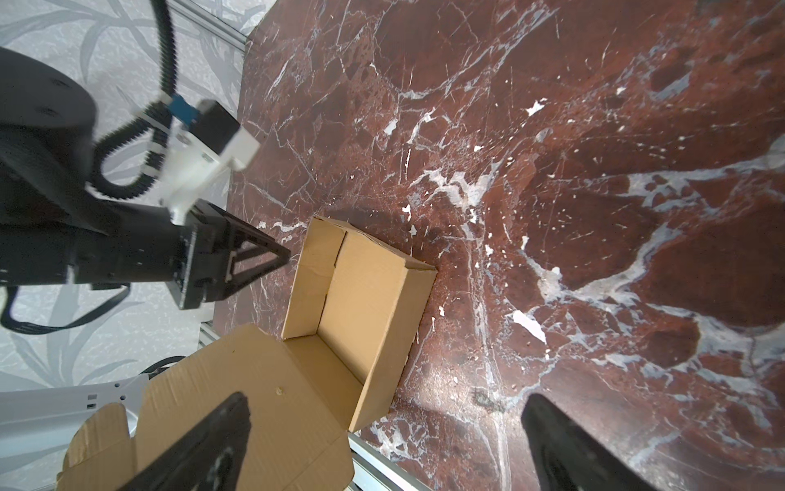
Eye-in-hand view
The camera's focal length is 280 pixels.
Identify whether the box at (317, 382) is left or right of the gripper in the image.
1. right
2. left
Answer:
2
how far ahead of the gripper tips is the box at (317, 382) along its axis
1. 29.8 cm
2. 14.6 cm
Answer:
2
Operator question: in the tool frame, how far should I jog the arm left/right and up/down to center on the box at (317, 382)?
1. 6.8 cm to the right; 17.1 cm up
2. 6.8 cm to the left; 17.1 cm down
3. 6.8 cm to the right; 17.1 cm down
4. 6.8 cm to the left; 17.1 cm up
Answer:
2
